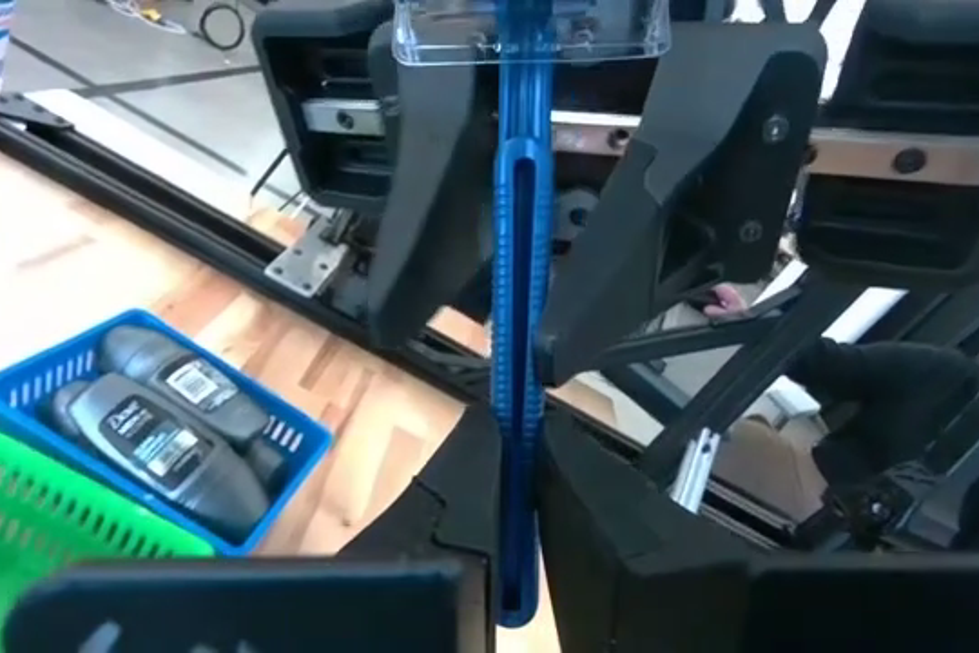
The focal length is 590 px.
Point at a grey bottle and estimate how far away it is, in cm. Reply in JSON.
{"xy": [111, 414], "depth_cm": 29.6}
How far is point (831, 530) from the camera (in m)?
0.637
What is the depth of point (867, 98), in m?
0.138
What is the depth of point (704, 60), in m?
0.125
